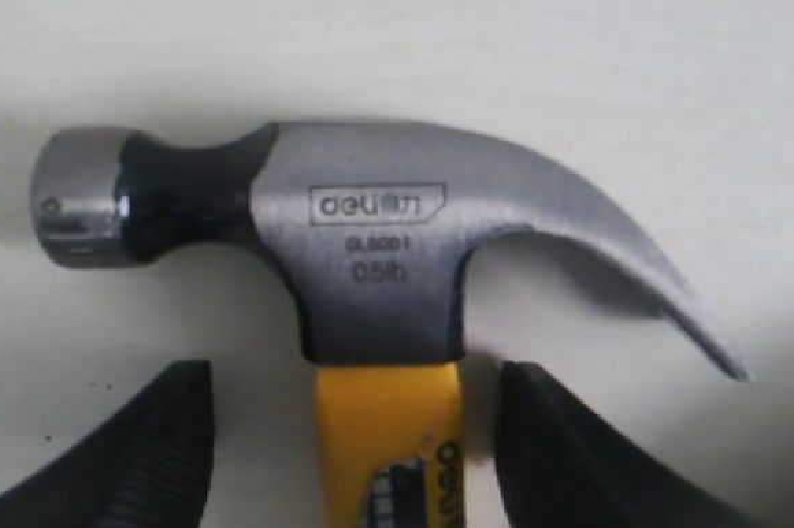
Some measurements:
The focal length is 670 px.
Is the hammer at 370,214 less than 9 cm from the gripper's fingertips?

yes

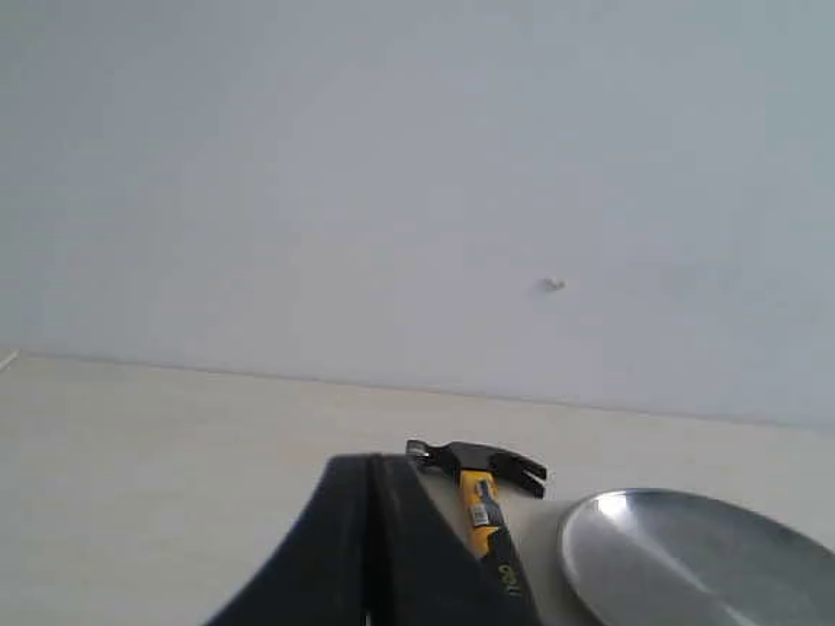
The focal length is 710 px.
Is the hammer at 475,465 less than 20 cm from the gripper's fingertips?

no

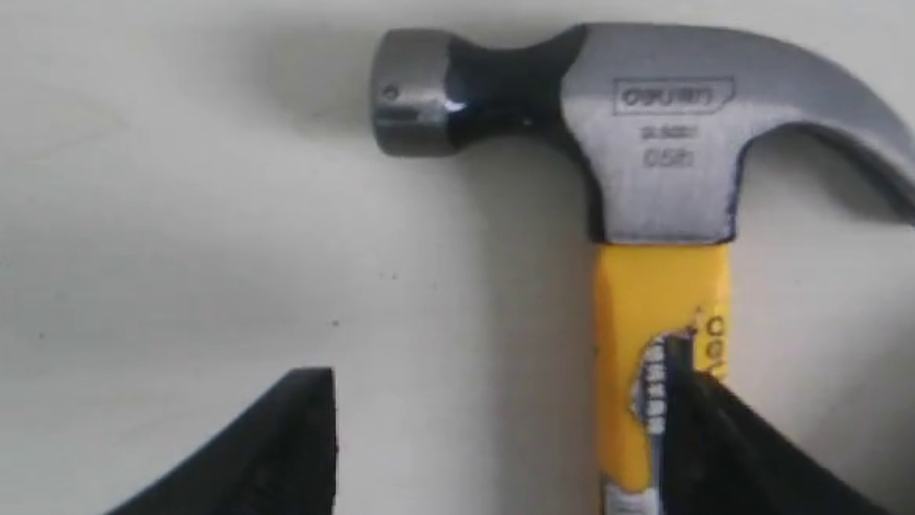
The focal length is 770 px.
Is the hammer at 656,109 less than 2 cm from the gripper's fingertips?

no

